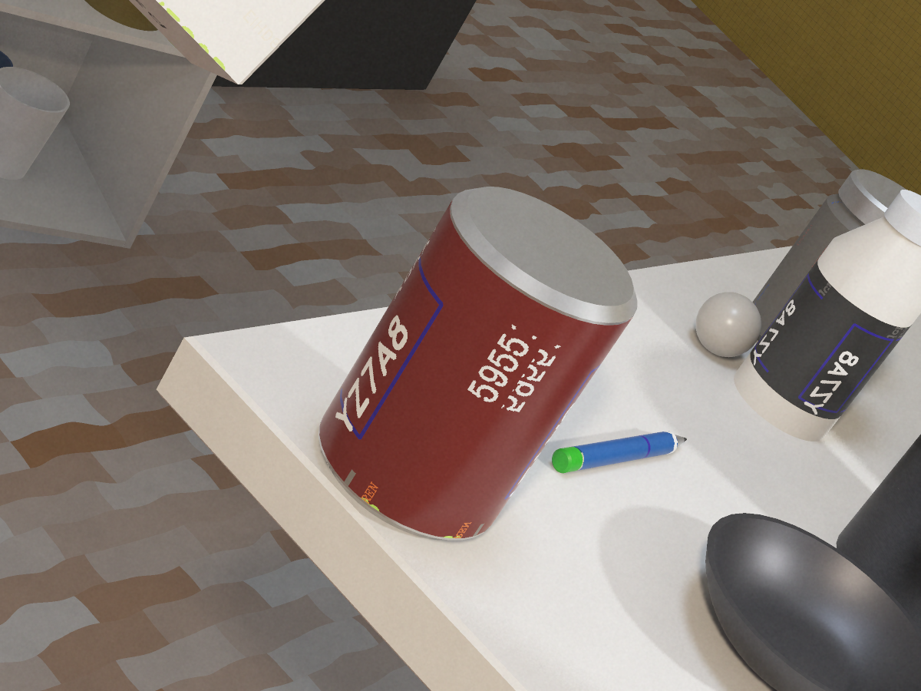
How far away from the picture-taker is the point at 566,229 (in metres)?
0.610

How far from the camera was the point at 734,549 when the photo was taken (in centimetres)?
69.0

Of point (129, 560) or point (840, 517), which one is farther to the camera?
point (129, 560)

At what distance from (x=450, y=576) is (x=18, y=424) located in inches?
46.18

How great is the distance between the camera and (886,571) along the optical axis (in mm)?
740

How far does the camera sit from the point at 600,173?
3.099m

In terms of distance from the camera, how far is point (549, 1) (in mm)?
3811

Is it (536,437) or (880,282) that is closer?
(536,437)

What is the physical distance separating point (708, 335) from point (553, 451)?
0.180m

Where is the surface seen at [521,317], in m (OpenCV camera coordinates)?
(0.020, -0.009, 0.565)

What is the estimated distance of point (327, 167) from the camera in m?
2.536

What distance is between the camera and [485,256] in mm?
565

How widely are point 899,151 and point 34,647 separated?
288.7 cm

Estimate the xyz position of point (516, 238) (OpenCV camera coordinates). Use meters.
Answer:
(0.019, -0.036, 0.582)

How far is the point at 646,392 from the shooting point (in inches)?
31.65

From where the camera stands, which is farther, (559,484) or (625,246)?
(625,246)

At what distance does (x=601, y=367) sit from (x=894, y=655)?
19.4 centimetres
